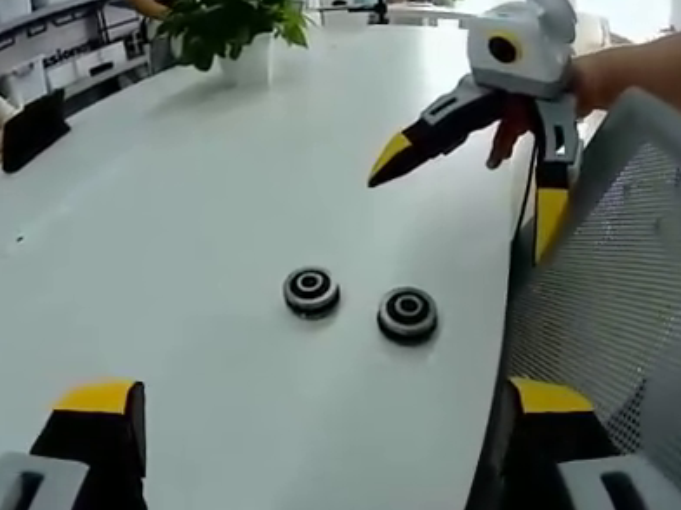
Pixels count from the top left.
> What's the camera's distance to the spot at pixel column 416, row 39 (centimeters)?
121.1 cm
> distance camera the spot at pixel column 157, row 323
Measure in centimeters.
28.1 cm
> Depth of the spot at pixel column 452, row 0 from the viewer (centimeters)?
311.8 cm
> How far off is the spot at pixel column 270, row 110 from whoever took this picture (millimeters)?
651 mm
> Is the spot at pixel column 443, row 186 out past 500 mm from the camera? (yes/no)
no
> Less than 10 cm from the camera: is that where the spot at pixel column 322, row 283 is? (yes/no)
no
